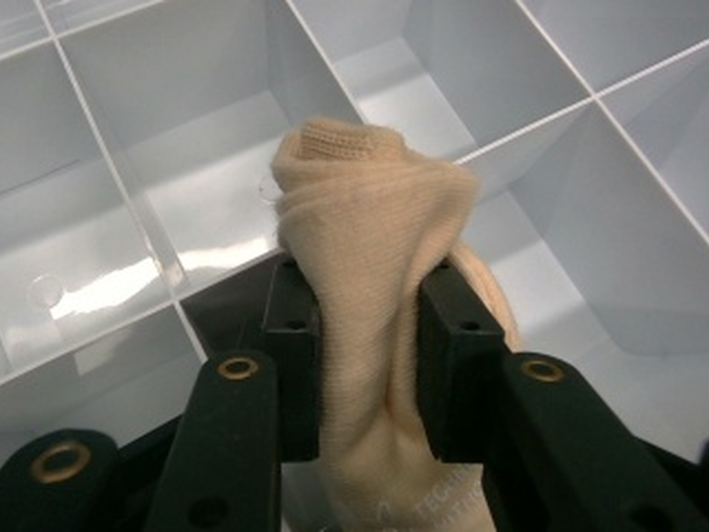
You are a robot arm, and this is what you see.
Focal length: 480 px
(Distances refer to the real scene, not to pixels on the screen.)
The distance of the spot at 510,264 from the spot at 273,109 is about 10.6 cm.
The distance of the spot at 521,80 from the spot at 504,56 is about 1.0 cm.
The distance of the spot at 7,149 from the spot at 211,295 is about 9.2 cm.
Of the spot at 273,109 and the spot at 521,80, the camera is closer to the spot at 521,80.
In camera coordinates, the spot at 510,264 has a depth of 17.8 cm.
